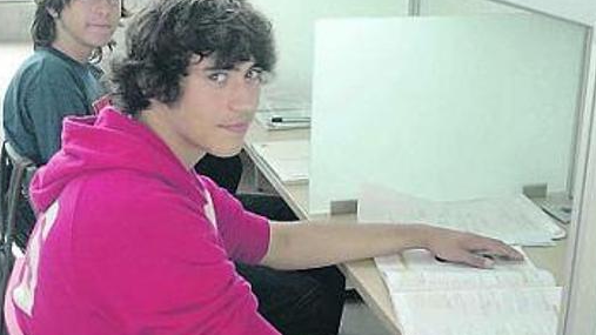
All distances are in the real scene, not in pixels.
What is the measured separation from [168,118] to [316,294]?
0.80 meters

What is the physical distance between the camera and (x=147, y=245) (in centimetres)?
123

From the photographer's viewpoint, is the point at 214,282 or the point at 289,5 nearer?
the point at 214,282

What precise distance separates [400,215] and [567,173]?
1.33 feet

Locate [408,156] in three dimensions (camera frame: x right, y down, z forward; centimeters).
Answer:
(22, -2, 200)

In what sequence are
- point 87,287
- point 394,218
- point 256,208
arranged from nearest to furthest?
point 87,287
point 394,218
point 256,208

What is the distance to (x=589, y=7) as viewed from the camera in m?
1.14

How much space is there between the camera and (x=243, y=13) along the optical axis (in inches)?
54.4

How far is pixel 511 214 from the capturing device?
6.46 feet

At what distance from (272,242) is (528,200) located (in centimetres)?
59

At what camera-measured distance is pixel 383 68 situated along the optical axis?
1.93 meters

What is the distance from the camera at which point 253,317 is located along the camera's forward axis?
4.26 ft

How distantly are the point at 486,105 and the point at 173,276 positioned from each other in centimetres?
99

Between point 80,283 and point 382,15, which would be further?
point 382,15

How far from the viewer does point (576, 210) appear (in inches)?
38.1

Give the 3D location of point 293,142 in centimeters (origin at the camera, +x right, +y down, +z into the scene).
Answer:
(-1, -6, 246)

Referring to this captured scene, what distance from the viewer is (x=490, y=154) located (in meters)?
2.05

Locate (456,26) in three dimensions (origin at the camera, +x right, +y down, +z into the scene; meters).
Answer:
(0.31, -0.27, 1.96)

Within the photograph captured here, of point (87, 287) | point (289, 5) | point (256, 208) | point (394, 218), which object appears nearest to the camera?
point (87, 287)

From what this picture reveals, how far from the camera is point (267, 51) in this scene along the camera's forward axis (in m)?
1.40

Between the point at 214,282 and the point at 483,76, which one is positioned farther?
the point at 483,76

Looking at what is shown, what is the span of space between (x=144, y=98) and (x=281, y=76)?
4.99ft

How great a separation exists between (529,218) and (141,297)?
0.96 m
